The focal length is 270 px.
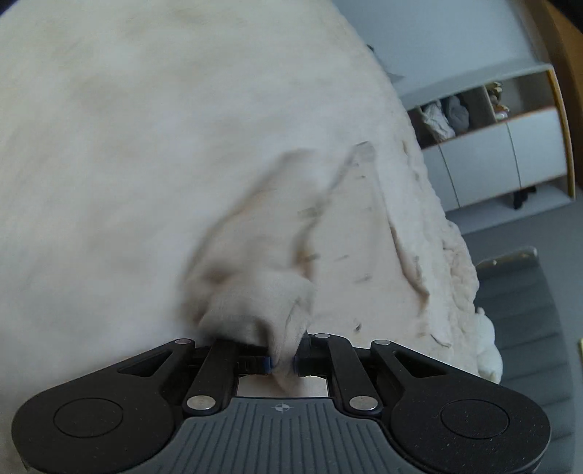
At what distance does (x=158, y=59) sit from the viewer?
128 millimetres

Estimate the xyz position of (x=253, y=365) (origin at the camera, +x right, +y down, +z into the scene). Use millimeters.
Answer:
(-11, 39, 94)

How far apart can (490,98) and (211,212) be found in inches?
98.18

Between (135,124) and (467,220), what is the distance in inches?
98.94

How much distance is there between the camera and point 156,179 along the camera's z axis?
0.120 metres

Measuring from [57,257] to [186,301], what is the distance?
0.061 metres

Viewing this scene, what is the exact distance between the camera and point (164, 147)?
12.6 centimetres

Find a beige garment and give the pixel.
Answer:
(328, 233)

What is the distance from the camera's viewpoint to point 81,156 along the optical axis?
0.089 m

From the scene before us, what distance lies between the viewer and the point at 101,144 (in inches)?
3.82

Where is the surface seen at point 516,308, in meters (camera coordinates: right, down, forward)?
(1.380, 0.294, 1.159)

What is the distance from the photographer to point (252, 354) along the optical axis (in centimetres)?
9.9

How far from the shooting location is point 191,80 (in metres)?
0.148

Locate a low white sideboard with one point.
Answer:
(510, 153)

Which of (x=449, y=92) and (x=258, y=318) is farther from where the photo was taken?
(x=449, y=92)

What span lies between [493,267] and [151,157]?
1.944 m

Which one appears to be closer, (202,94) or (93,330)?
(93,330)

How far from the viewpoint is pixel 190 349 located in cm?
9.0

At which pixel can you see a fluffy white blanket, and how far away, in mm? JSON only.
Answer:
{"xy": [128, 128], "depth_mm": 109}
